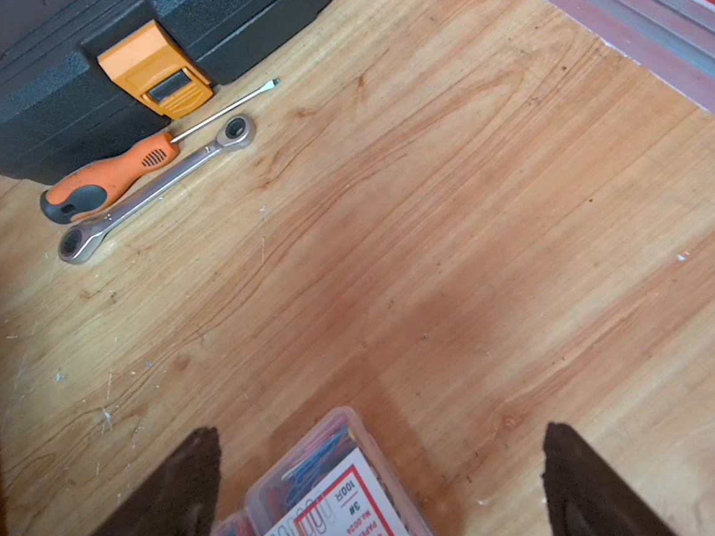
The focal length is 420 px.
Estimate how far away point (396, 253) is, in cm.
20.3
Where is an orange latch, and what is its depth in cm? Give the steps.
Position in the image: (146, 65)
Opposite edges: (132, 96), (182, 51)
Size in the image = sqrt((182 - 132)**2 + (96 - 51)**2) = 67 px
True size ~ 3.7 cm
Distance = focal length * true size / size in the image = 420 * 3.7 / 67 = 23.2 cm
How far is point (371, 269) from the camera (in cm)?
20.4
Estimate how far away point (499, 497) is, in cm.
15.8
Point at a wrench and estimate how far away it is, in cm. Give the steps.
Position in the image: (83, 237)
Opposite edges: (60, 257), (251, 120)
Size in the image = sqrt((251 - 60)**2 + (257 - 120)**2) = 235 px
True size ~ 13.9 cm
Distance = focal length * true size / size in the image = 420 * 13.9 / 235 = 24.8 cm
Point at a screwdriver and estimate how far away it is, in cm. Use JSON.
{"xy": [96, 185], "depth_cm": 24.9}
